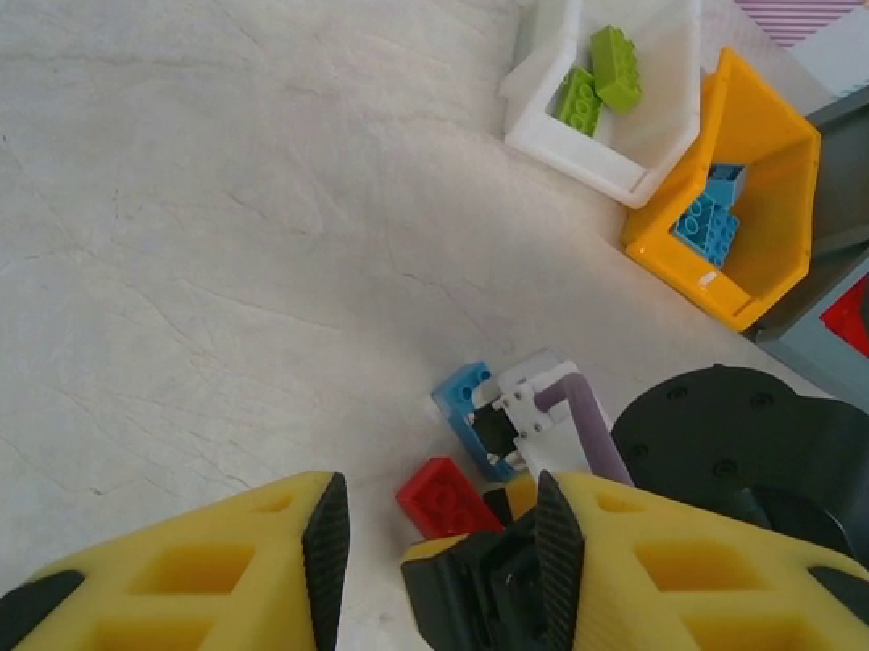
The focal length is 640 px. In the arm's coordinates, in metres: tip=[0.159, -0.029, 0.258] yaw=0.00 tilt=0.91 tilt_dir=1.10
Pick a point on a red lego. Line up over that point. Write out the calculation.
Red lego: at (445, 500)
Going straight down, the gripper lands at: (176, 489)
Error right in the image ≈ 0.134 m
Error up in the image ≈ -0.007 m
Image right, in the arm's axes = (cos(yaw), sin(yaw)) = (cos(0.00), sin(0.00)) = (1.000, 0.000)
Image up, in the arm's axes = (-sin(yaw), cos(yaw)) = (0.000, 1.000)
Move = error right * image right + error up * image up = 0.134 * (1.000, 0.000) + (-0.007) * (0.000, 1.000) = (0.134, -0.007) m
Target = tip + move = (0.159, -0.029) + (0.134, -0.007) = (0.293, -0.036) m
Distance to move = sqrt(0.134^2 + (-0.007)^2) = 0.134 m
Lined up before the move (within 0.02 m)? 0.134 >= 0.02, so no
